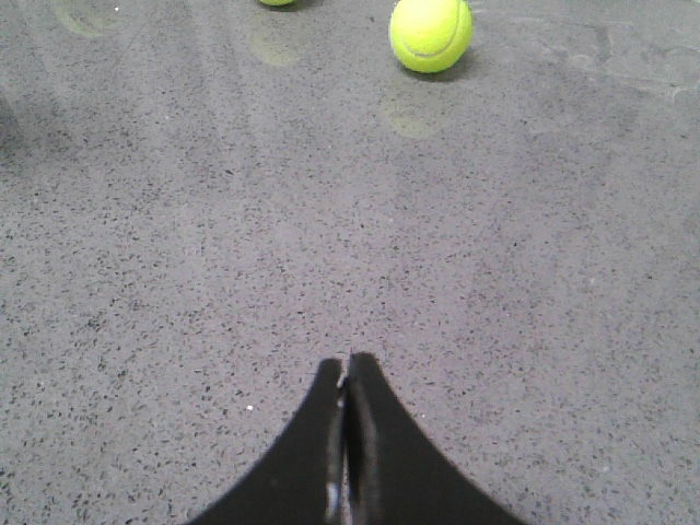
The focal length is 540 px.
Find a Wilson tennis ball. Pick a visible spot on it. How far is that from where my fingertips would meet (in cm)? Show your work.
Where the fingertips would meet: pixel (360, 397), depth ~ 11.7 cm
Wilson tennis ball: pixel (429, 30), depth ~ 42.5 cm
Ahead = object depth - fingertip depth = 42.5 - 11.7 = 30.8 cm
Right of the fingertips ~ 6.2 cm
Down from the fingertips ~ -20.4 cm
Distance = sqrt(ahead**2 + right**2 + down**2) = sqrt(30.8**2 + 6.2**2 + (-20.4)**2) = 37.5 cm
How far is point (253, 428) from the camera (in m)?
0.244
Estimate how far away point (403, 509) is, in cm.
6.3
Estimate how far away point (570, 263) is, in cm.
32.4
